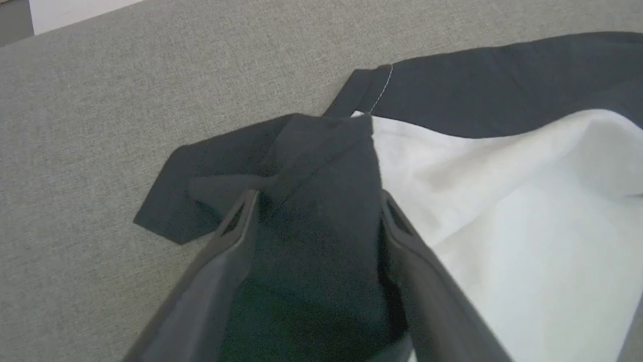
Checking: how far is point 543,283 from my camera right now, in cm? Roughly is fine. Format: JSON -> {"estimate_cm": 17}
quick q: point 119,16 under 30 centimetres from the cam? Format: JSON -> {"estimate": true}
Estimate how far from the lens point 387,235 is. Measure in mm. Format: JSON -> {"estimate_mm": 90}
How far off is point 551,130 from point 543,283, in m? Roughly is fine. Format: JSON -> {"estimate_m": 0.09}
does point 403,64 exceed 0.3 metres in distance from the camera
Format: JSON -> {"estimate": false}
